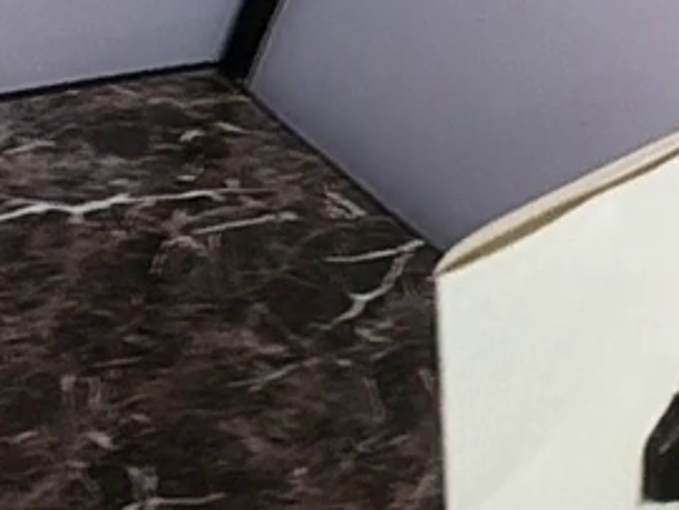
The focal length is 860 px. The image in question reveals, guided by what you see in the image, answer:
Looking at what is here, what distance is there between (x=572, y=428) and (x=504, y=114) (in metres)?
0.670

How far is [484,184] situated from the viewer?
0.821m

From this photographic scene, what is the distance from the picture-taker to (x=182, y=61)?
90.1cm

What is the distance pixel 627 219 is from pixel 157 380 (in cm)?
43.3

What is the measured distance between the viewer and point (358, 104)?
0.888 metres

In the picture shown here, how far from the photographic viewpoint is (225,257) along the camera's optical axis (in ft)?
2.157

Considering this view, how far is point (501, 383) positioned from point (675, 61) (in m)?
0.630

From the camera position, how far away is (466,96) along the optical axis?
807mm

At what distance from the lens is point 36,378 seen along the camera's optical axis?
1.629 ft

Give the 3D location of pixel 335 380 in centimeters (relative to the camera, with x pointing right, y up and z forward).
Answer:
(-0.3, -8.8, 60.1)

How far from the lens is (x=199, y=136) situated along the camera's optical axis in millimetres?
778

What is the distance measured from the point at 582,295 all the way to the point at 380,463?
43.4cm

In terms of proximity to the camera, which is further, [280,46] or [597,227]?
[280,46]

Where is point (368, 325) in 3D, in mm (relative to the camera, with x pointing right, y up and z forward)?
(22, -54, 663)

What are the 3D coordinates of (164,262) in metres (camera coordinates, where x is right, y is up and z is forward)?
(-0.128, -0.006, 0.627)

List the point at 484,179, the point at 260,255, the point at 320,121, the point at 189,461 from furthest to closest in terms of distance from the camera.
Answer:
the point at 320,121, the point at 484,179, the point at 260,255, the point at 189,461

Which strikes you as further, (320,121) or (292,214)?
(320,121)

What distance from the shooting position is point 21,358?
0.503m

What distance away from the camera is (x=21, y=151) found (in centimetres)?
65.4

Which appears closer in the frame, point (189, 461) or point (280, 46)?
point (189, 461)

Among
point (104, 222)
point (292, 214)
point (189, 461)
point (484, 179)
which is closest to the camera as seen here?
point (189, 461)

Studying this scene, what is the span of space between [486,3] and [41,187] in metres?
0.430

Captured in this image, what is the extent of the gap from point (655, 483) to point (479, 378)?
0.073 metres
